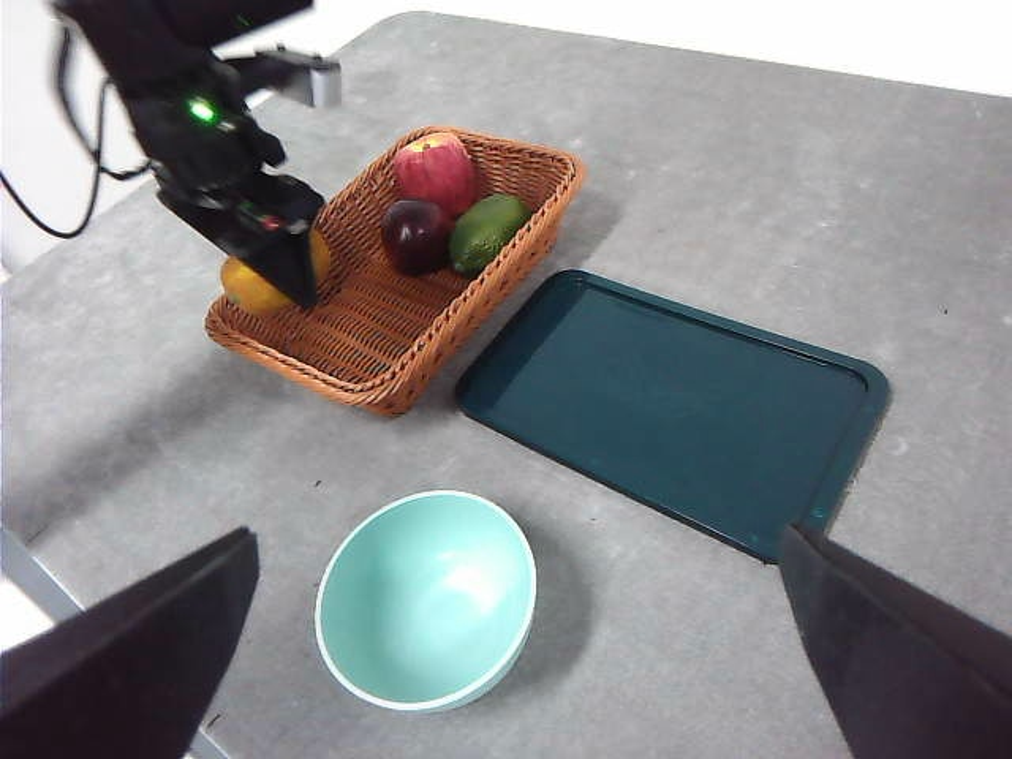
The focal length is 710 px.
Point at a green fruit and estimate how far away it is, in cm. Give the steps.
Position in the image: (486, 231)
Edge pixels: (451, 264), (517, 198)
Size in the image = √((517 - 451)² + (264 - 198)²) = 93 px
True size ≈ 7.6 cm
Distance = focal length × true size / size in the image = 710 × 7.6 / 93 = 58.0 cm
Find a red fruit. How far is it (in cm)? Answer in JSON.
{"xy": [435, 166], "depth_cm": 60.3}
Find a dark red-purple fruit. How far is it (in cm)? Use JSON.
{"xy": [415, 231], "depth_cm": 57.2}
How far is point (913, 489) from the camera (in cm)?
42.5
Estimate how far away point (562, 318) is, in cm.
56.2
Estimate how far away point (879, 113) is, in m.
0.66
